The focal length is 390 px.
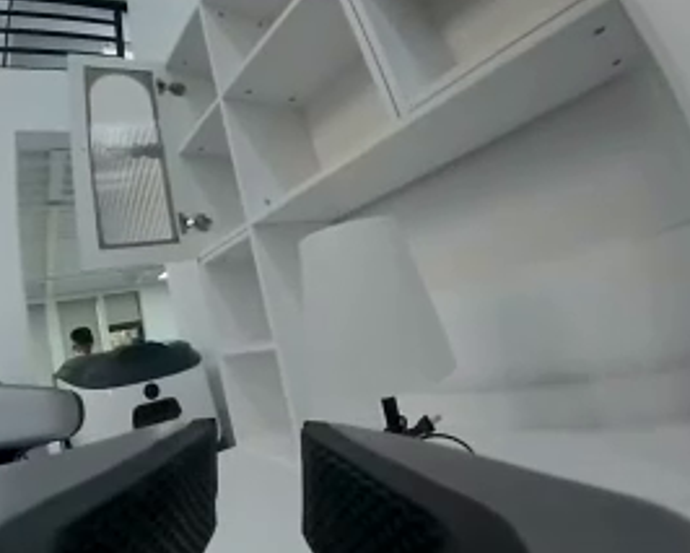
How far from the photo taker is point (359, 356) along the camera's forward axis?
37.6 centimetres

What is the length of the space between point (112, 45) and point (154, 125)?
7.303 feet

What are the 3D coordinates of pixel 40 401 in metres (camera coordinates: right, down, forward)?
(-0.134, 0.061, 0.140)

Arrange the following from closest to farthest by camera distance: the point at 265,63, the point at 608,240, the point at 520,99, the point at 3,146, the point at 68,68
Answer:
the point at 520,99, the point at 608,240, the point at 265,63, the point at 68,68, the point at 3,146

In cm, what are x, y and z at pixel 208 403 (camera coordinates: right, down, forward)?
(-47.8, 47.2, 133.7)

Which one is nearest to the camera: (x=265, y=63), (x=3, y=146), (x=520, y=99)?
(x=520, y=99)

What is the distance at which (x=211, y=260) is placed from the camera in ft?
3.137

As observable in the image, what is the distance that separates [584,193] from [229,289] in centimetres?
81.8

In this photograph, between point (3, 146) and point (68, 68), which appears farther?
point (3, 146)

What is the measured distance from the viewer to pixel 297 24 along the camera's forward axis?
0.649 meters

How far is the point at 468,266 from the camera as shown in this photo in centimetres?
73.6

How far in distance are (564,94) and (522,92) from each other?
0.319 ft

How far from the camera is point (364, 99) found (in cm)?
82.5

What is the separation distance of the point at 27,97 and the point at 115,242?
1811 millimetres

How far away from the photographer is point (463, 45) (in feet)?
2.116

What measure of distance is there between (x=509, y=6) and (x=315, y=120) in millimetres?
520

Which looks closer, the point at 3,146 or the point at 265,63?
the point at 265,63

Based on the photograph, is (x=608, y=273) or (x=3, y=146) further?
(x=3, y=146)

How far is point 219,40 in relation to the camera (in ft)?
2.781

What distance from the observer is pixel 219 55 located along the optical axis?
836mm

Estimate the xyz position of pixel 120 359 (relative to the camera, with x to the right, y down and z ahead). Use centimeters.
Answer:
(-73.4, 29.4, 115.7)

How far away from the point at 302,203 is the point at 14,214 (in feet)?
5.905

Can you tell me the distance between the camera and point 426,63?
0.577 m
